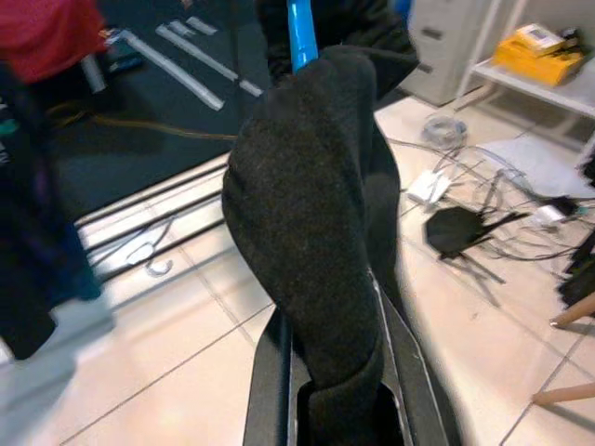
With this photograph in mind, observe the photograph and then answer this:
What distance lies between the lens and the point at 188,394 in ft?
2.66

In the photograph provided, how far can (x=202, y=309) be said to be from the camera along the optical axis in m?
0.93

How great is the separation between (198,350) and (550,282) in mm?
957

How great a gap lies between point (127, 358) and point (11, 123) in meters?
0.54

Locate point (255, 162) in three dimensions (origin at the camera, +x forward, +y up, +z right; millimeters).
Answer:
(73, 11, -9)

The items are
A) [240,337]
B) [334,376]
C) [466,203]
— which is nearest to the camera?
[334,376]

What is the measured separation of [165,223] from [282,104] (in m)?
1.09

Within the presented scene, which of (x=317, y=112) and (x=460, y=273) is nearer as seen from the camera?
(x=317, y=112)

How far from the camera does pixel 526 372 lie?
878mm

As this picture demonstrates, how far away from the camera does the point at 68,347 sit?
880 mm

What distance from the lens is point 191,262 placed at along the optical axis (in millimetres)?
1020

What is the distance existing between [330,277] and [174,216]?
111.4 cm

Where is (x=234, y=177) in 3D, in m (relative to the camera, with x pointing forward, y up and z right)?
(0.075, 0.009, -0.013)

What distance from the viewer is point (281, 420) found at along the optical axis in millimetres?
62

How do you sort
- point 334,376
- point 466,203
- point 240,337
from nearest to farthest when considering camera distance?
point 334,376 < point 240,337 < point 466,203

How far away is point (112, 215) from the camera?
1.12 m

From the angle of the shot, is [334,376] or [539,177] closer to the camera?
[334,376]

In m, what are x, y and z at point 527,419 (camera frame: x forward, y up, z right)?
(0.813, -0.434, 0.492)

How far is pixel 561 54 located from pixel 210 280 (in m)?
1.46

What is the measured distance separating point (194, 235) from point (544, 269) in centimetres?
100.3

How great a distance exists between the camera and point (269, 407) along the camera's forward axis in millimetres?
63

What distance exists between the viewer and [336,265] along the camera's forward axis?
0.07 metres

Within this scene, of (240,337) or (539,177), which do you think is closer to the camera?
(240,337)
